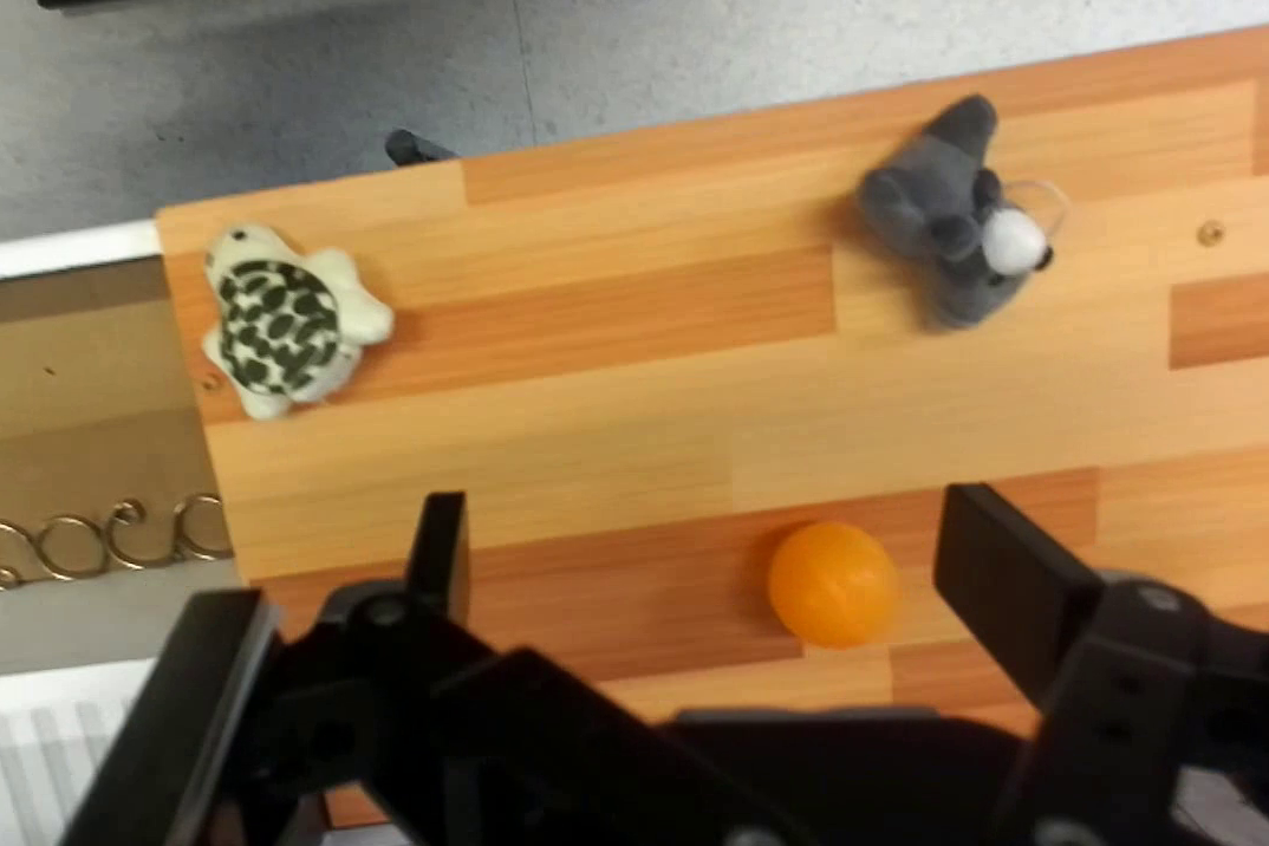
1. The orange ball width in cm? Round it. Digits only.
4
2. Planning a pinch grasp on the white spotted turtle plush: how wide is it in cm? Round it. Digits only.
6
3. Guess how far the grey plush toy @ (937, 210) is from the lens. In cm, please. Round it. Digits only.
25
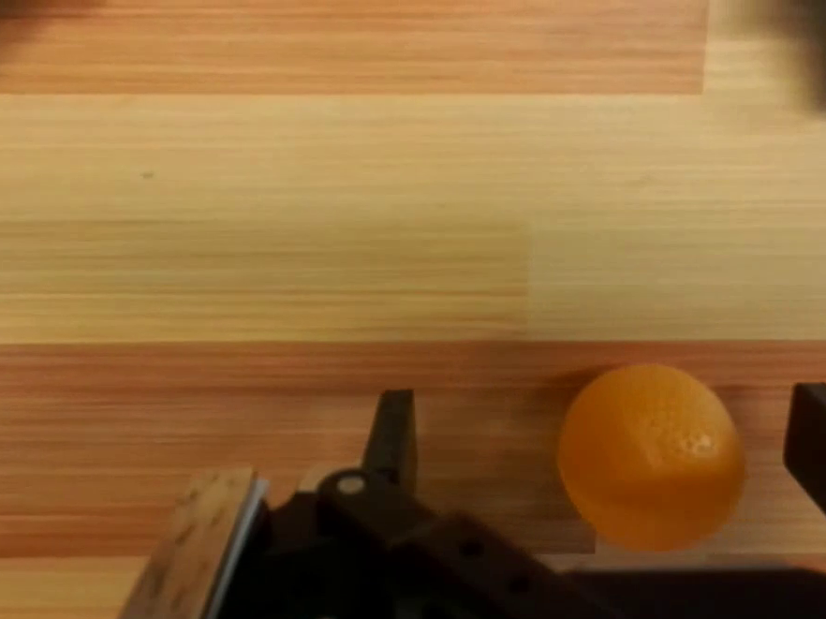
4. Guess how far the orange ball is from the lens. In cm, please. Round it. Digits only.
15
